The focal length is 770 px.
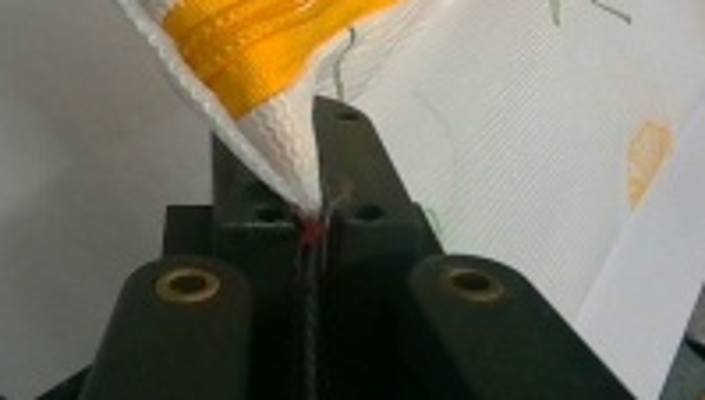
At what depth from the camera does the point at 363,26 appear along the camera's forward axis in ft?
0.63

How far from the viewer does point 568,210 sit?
226mm

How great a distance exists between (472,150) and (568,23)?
0.08m

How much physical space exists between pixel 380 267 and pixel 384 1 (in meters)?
0.13

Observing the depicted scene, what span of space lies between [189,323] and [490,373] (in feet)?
0.08

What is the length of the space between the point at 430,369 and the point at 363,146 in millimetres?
39

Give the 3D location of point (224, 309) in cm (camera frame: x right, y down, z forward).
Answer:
(-1.2, 1.0, 6.9)

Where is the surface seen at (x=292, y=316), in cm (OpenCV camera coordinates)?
(-0.7, 1.2, 8.4)

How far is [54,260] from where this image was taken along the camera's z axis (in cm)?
12.8

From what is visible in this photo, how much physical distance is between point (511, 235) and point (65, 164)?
4.64 inches

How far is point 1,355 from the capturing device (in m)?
0.12

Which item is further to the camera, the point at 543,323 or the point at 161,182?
the point at 161,182

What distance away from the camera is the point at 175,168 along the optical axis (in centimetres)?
15.0

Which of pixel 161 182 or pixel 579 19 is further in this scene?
pixel 579 19

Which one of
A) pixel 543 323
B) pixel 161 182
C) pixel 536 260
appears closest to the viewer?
pixel 543 323

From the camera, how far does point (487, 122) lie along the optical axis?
20.9 cm

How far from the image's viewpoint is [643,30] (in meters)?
0.30

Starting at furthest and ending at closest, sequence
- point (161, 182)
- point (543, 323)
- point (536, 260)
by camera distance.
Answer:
point (536, 260) → point (161, 182) → point (543, 323)

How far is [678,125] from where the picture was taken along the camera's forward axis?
29.0 centimetres

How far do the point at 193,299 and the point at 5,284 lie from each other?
0.07 m

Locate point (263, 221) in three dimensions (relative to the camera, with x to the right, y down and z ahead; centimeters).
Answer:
(-1.0, 0.2, 8.4)

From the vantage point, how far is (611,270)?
0.23 m
